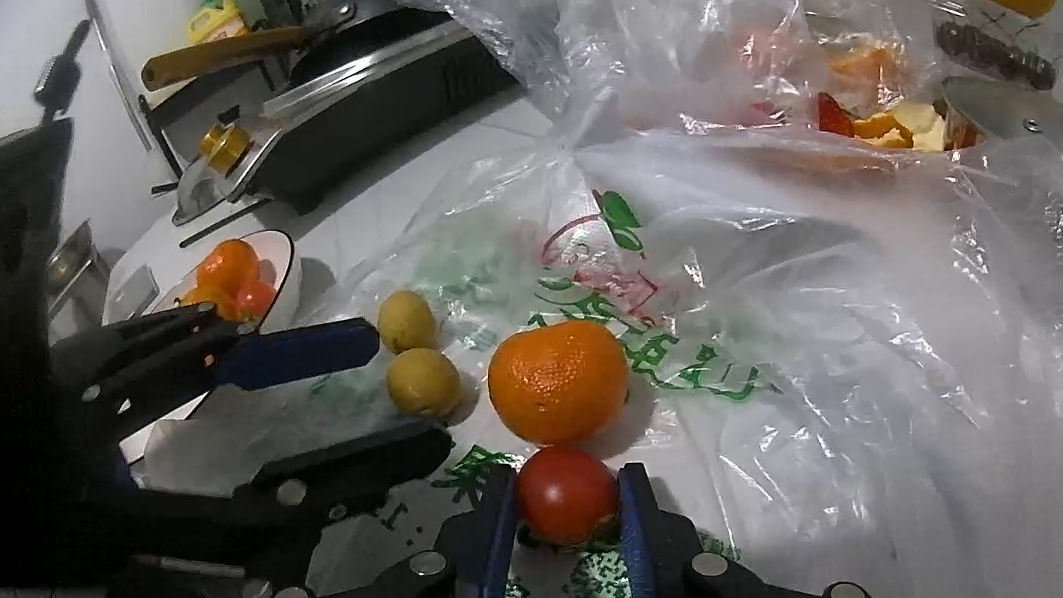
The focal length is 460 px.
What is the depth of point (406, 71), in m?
0.299
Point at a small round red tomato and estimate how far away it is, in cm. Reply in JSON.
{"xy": [565, 488], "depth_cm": 11.0}
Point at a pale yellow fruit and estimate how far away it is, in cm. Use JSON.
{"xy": [423, 380], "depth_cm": 15.0}
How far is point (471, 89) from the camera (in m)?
0.376
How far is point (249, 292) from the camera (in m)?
0.202
